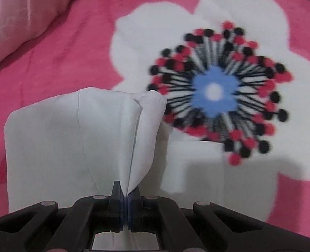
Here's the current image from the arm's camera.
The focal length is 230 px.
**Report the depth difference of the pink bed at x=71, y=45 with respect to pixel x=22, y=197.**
The offset in depth of the pink bed at x=71, y=45 relative to pixel x=22, y=197 is 7.6 centimeters.

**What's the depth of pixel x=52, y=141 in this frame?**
The distance from the camera to pixel x=52, y=141 comes out to 18.1 centimeters.

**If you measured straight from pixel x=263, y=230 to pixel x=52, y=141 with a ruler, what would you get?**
The direct distance between pixel x=263, y=230 and pixel x=52, y=141 works out to 16.9 centimeters.

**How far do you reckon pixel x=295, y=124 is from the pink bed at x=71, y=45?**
From pixel x=295, y=124 to the pink bed at x=71, y=45 it is 25.5 centimeters.

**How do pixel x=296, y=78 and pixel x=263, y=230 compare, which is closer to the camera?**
Between pixel x=263, y=230 and pixel x=296, y=78, the nearer to the camera turns out to be pixel x=263, y=230.

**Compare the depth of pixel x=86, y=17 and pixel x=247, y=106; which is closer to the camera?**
Comparing pixel x=86, y=17 and pixel x=247, y=106, the smaller distance from the camera belongs to pixel x=247, y=106.

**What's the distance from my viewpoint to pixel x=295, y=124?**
The camera is separated from pixel x=295, y=124 by 16.4 centimeters.

